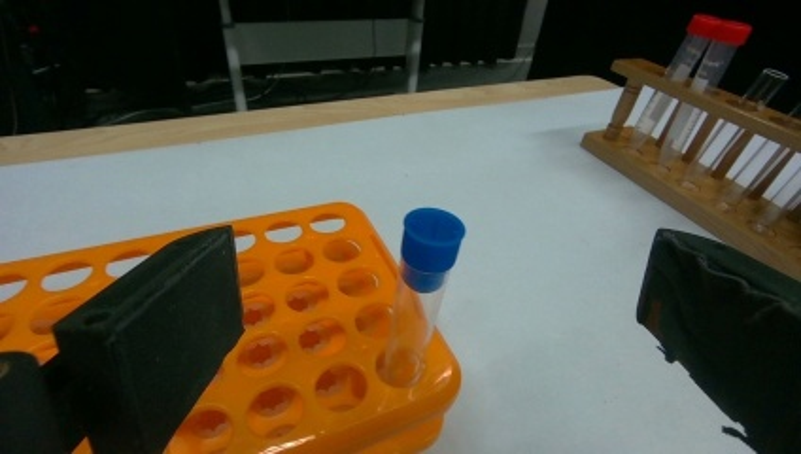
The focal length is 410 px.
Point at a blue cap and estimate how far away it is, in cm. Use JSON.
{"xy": [431, 226], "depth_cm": 10.9}
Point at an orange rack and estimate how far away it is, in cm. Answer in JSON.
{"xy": [299, 398], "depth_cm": 13.8}
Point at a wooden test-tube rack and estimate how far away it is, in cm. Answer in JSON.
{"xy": [771, 244], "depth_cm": 28.6}
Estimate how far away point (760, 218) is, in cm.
30.9
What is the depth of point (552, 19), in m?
1.361
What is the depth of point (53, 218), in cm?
26.5
